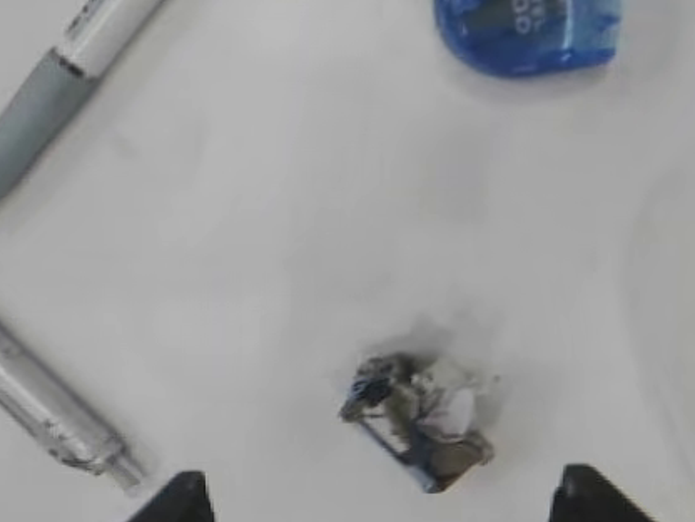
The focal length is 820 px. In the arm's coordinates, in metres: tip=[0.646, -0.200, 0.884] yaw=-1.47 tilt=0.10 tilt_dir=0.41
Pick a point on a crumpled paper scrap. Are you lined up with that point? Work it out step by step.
Crumpled paper scrap: pixel (420, 414)
Where the gripper would land: (382, 299)
Gap right in the picture ≈ 0.009 m
Gap up in the picture ≈ -0.022 m
Picture right, in the arm's axes = (cos(yaw), sin(yaw)) = (cos(-1.47), sin(-1.47)) = (0.101, -0.995)
Picture up, in the arm's axes = (-sin(yaw), cos(yaw)) = (0.995, 0.101)
Move = gap right × picture right + gap up × picture up = 0.009 × (0.101, -0.995) + (-0.022) × (0.995, 0.101) = (-0.021, -0.011) m
Goal = tip + move = (0.646, -0.200) + (-0.021, -0.011) = (0.625, -0.211) m
Length of the move = √((-0.021)² + (-0.011)²) = 0.024 m
Lined up (within 0.02 m)? 0.024 ≥ 0.02, so no
